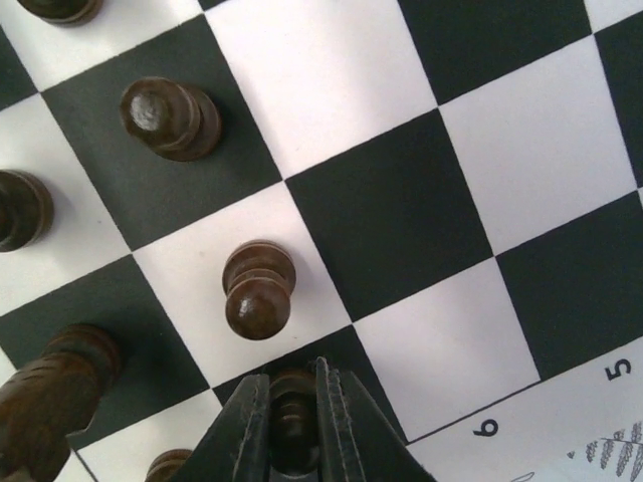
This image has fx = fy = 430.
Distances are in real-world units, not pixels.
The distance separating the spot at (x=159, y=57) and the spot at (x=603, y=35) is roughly 95mm.
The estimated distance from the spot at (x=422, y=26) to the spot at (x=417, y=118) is 19mm.
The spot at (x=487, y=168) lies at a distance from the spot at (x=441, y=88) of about 21mm.
